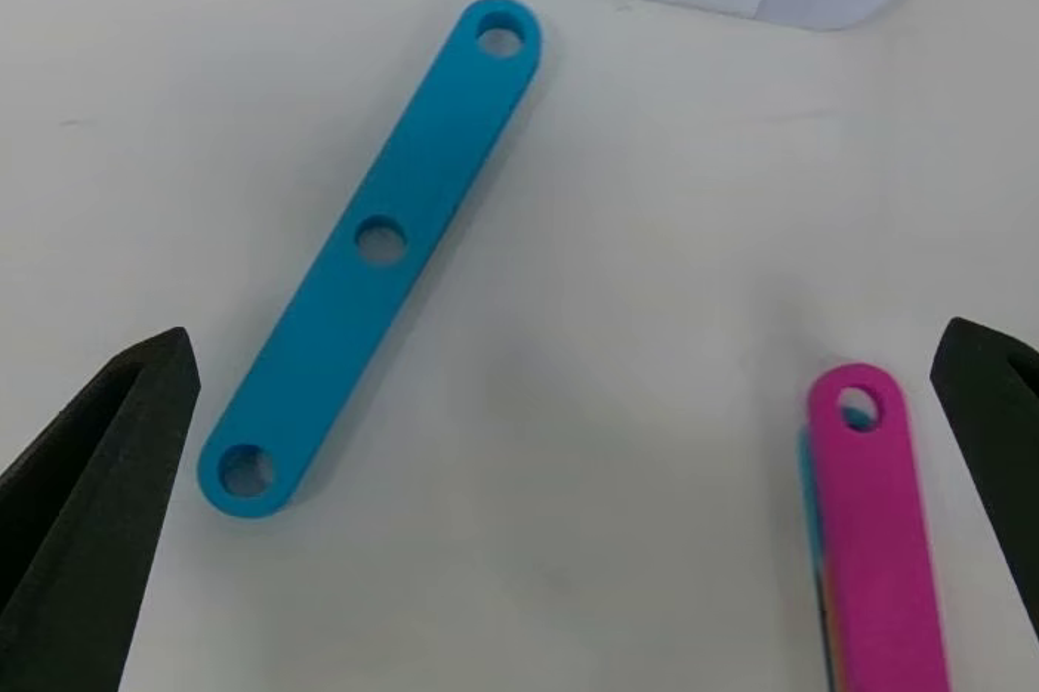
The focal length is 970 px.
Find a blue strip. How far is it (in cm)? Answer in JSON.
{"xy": [317, 351], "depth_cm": 18.4}
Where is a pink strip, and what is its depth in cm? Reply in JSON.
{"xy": [882, 609], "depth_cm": 18.6}
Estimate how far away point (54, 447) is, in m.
0.100
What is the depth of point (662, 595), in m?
0.192
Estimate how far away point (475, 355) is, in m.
0.196
